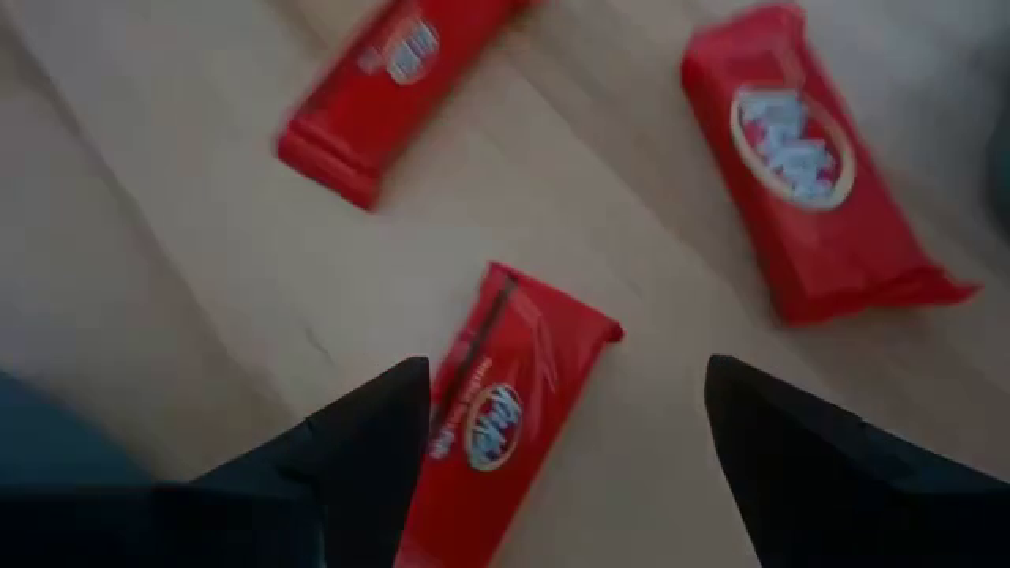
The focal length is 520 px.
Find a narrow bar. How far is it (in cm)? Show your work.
Location: (401, 87)
Opposite edges: (354, 40), (436, 104)
Size in pixels = √((436 − 354)² + (104 − 40)²) = 104 px
Physical size ≈ 3.1 cm
Depth = focal length × physical size ÷ size in pixels = 520 × 3.1 ÷ 104 = 15.5 cm
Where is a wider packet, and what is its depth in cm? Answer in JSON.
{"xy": [813, 158], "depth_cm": 12.2}
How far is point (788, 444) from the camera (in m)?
0.076
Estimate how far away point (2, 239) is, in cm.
16.0
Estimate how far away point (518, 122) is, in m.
0.146
